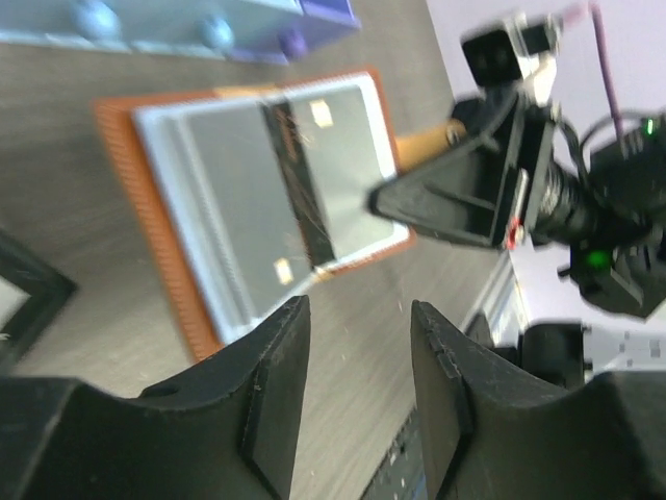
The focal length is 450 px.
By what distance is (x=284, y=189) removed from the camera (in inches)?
8.34

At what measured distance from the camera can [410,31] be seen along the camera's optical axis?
0.607 m

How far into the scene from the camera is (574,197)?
301mm

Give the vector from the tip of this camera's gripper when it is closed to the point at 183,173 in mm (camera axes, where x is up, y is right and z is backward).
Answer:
(47, -62, -19)

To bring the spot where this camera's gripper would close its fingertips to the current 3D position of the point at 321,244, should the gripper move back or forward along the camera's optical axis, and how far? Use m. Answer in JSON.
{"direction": "forward", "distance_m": 0.082}

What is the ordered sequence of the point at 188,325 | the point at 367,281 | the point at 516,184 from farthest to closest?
the point at 367,281 → the point at 516,184 → the point at 188,325

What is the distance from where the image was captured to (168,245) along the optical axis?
0.538ft

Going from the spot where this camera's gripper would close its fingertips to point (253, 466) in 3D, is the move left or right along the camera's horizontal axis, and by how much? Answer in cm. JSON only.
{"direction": "left", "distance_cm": 2.1}

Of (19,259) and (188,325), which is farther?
(19,259)

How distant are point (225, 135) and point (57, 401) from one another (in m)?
0.162

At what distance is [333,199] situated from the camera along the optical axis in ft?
0.776

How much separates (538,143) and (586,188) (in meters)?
0.068

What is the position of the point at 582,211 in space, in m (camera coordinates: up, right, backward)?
(0.027, 0.178, -0.307)

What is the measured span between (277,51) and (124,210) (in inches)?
7.16

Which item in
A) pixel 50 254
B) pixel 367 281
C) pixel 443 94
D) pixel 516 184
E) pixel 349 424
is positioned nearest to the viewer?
pixel 50 254

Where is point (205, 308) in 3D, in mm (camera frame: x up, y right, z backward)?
(-22, -47, -172)

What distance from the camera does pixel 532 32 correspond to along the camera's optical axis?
28.1cm

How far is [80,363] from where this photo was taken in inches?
8.87

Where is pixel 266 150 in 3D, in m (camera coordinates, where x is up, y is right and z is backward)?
(0.045, -0.029, -0.204)

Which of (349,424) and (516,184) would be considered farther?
(349,424)

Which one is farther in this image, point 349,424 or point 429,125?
point 429,125

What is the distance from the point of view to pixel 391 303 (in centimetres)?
45.8

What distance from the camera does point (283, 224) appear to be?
20.9 centimetres

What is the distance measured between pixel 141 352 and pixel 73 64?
0.157m

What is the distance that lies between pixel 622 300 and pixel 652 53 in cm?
43.6

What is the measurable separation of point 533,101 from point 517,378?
0.255 m

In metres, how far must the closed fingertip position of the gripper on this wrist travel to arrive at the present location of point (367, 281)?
0.282
